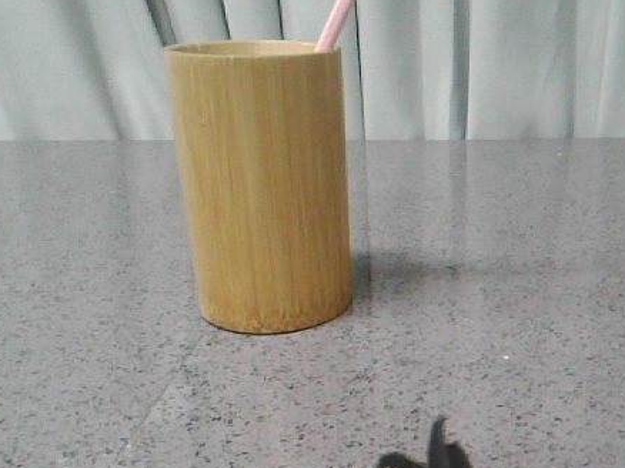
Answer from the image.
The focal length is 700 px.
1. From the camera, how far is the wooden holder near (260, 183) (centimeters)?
31.4 centimeters.
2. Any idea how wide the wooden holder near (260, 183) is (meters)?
0.076 meters.
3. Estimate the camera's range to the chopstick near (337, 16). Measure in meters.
0.312 meters.
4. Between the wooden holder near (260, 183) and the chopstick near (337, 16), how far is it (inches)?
3.2 inches.
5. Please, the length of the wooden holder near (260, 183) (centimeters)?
14.8 centimeters.
